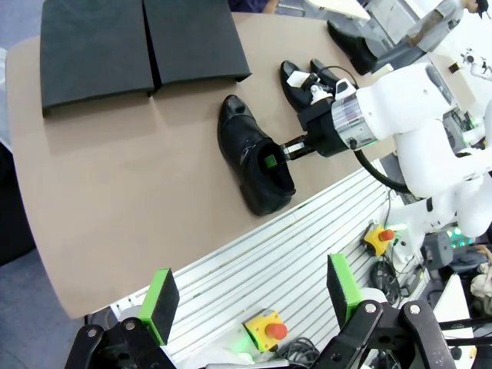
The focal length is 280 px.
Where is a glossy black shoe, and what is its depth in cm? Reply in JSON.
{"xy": [251, 161], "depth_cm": 50.7}
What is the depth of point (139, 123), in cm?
50.6
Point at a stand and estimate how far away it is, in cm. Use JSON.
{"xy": [139, 46], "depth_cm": 46.1}
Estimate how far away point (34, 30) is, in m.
1.20
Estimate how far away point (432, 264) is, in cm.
175.5
